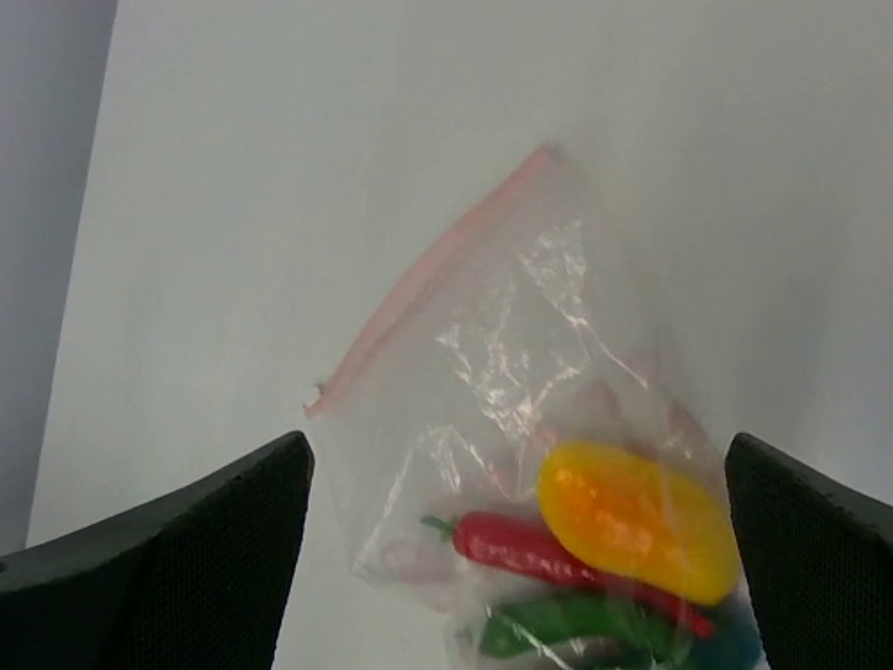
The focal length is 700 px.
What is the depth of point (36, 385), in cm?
72.7
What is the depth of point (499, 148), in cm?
47.2
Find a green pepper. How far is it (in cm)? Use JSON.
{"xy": [519, 628], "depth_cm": 42.9}
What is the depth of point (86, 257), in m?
0.693
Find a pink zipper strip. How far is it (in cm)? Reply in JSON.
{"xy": [425, 273], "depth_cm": 49.7}
